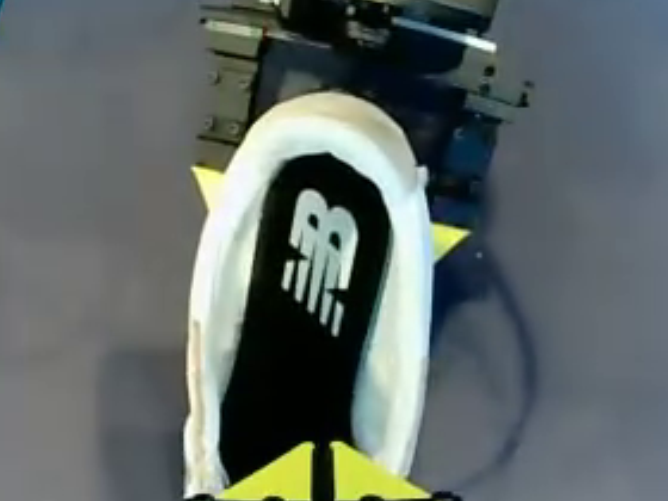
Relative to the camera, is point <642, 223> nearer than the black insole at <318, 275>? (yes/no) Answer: no
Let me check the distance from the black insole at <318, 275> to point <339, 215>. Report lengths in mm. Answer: 28 mm
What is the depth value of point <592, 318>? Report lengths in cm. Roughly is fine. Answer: 26 cm
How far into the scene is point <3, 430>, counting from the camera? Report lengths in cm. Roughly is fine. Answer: 26 cm
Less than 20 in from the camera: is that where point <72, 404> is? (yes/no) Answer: yes
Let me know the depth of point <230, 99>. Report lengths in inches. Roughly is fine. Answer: 8 in
